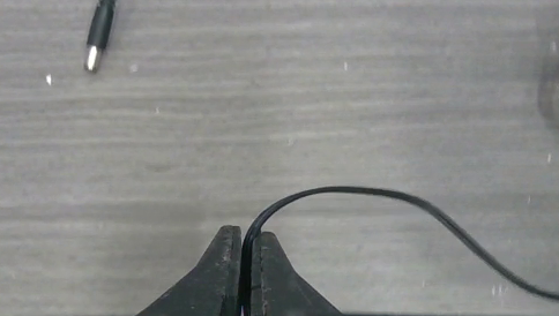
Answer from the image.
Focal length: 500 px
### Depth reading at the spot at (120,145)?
207 millimeters.

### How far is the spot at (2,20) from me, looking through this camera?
216 millimeters.

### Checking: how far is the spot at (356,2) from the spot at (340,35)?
18 millimeters.

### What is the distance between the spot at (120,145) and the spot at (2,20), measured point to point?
79 millimeters.

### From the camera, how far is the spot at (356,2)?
231 millimeters.

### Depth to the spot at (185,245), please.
199 millimeters.

